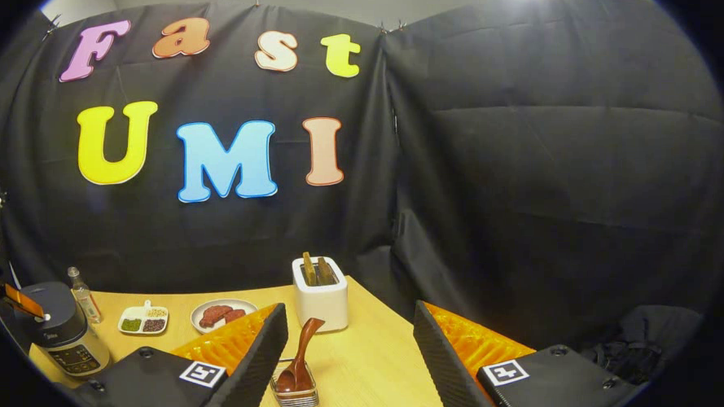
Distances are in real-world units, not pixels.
The Euclidean distance from the spot at pixel <245, 161> to the spot at pixel <355, 326> measures 71.6cm.
Of the spot at pixel <209, 300> and the spot at pixel <245, 161>, the one with the larger depth is the spot at pixel <245, 161>.
From where the picture was taken, the spot at pixel <231, 319> is about 59.0cm away.
The vector from the spot at pixel <318, 63> to the spot at pixel <336, 222> has a length of 83.1cm.
From the viewpoint of this photo, the spot at pixel <135, 272> is 63.5cm away.
The range from the camera to the spot at pixel <318, 63> is 102.4cm.
Of the spot at pixel <336, 222> and the spot at pixel <355, 326>, the lower depth value goes to the spot at pixel <355, 326>.
The real-world distance between the spot at pixel <135, 272> and the spot at pixel <231, 319> is approximately 45.6cm.
